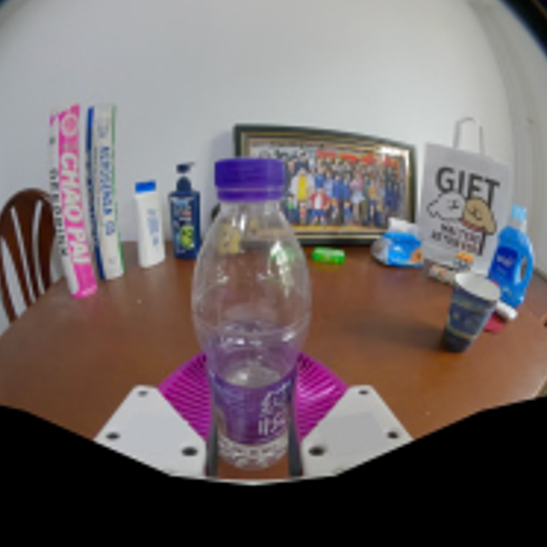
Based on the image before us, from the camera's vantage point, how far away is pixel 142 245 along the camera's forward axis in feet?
1.790

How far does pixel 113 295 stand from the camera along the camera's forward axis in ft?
1.424

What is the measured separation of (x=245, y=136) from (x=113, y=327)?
569mm

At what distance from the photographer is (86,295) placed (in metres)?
0.416

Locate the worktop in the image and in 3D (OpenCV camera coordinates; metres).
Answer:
(101, 336), at (-0.262, 0.105, 0.323)

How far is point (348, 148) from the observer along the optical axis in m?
0.692

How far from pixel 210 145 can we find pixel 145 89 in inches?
11.34

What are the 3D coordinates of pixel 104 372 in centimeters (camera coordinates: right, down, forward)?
(-21.6, 13.5, 26.3)

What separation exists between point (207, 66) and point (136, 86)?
0.228 m

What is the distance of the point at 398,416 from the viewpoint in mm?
234

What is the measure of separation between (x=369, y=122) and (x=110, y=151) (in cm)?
75.5

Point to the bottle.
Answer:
(248, 322)

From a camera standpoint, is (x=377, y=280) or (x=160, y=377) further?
(x=377, y=280)

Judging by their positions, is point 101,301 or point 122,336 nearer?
point 122,336

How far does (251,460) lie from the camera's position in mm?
158

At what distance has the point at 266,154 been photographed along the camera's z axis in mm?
663

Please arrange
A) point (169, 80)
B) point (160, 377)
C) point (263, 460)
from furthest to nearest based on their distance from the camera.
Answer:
point (169, 80) > point (160, 377) > point (263, 460)

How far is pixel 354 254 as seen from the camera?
708 mm

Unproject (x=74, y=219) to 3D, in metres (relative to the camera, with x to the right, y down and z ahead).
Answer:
(-0.366, -0.093, 0.362)
